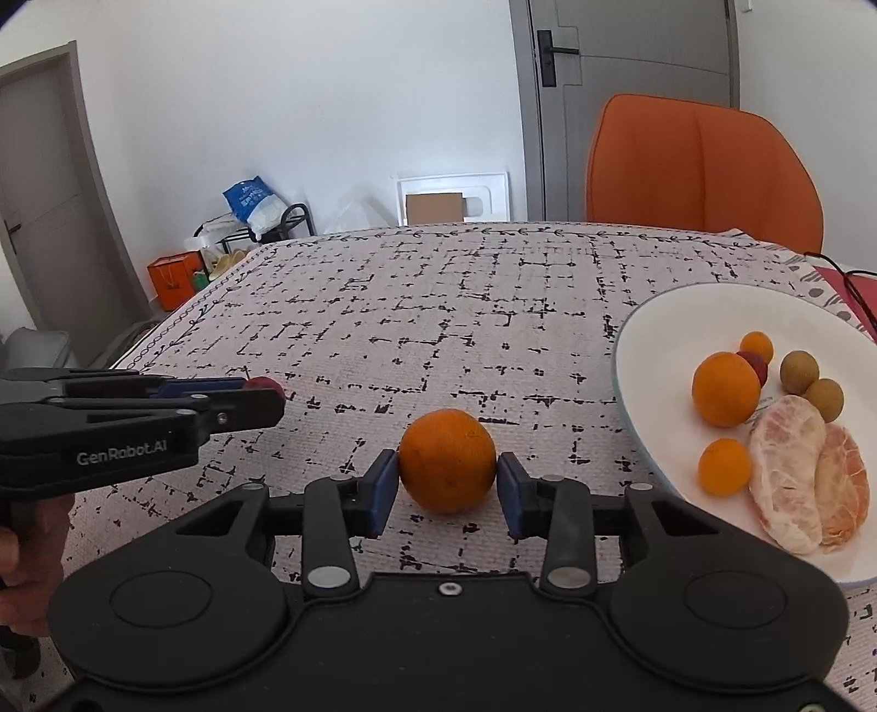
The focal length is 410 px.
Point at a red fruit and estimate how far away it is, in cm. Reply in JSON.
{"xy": [756, 359], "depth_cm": 18.0}
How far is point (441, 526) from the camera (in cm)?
16.5
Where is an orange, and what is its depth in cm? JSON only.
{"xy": [445, 451], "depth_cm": 13.6}
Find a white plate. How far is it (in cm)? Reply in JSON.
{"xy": [683, 325], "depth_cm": 21.4}
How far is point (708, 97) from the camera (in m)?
1.09
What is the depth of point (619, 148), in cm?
53.9
